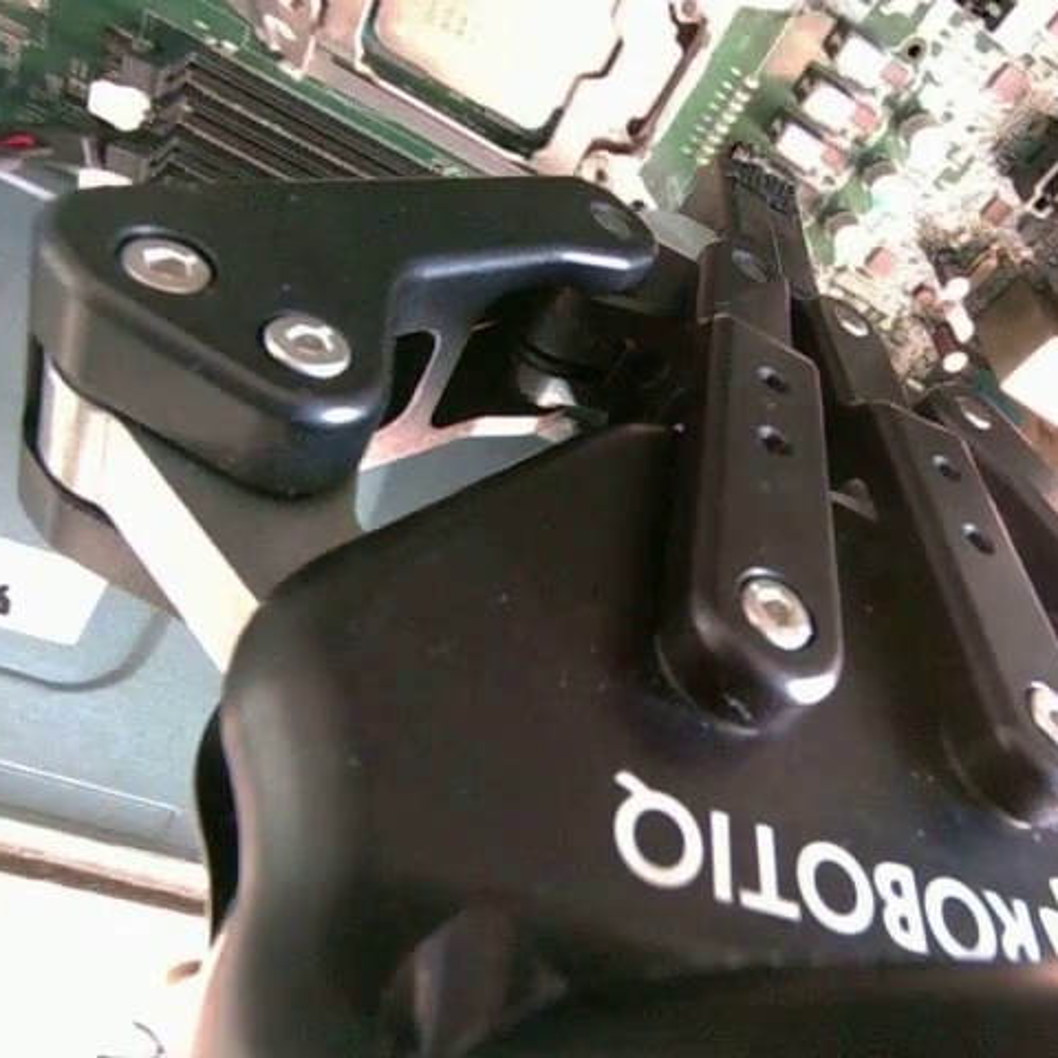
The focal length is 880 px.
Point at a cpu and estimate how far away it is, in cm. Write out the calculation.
Pixel: (488, 40)
Edges: (408, 66), (602, 66)
Span in pixels = 602 - 408 = 194 px
Physical span ≈ 4.0 cm
Depth = focal length * physical span / span in pixels = 880 * 4.0 / 194 = 18.1 cm
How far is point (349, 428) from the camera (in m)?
0.07
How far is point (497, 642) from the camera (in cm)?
6.0
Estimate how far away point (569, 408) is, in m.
0.11
